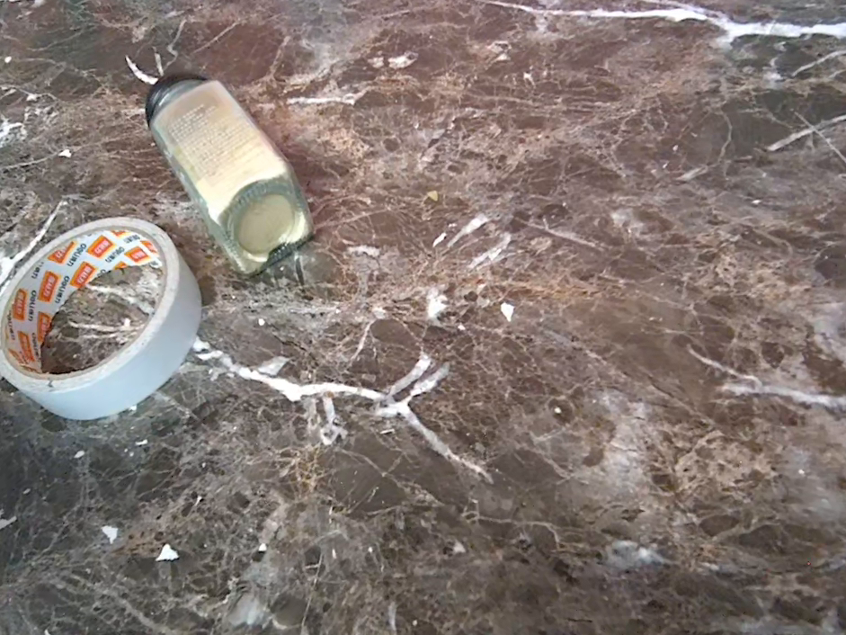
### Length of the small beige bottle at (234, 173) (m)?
Roughly 0.103 m at its longest.

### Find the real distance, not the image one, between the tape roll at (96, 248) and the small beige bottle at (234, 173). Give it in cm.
That's roughly 8.9 cm.

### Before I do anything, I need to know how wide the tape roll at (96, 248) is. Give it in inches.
The tape roll at (96, 248): about 3.5 in.

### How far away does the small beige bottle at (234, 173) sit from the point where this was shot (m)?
0.260 m from the camera.

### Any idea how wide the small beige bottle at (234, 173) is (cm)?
Probably around 4.2 cm.

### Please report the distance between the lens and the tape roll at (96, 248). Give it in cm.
The camera is 29.9 cm from the tape roll at (96, 248).

